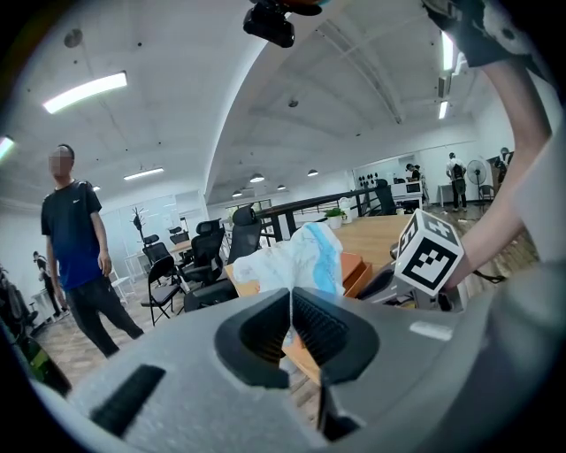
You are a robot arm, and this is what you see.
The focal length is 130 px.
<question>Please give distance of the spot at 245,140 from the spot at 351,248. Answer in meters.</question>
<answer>About 4.774 meters.</answer>
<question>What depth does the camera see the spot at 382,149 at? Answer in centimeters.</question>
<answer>About 459.9 centimeters.</answer>
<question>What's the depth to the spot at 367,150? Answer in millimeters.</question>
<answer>About 5049 millimeters.</answer>
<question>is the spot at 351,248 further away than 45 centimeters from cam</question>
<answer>Yes.</answer>
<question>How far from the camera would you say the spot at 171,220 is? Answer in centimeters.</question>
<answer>About 384.7 centimeters.</answer>
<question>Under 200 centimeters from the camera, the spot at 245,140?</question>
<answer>No.</answer>
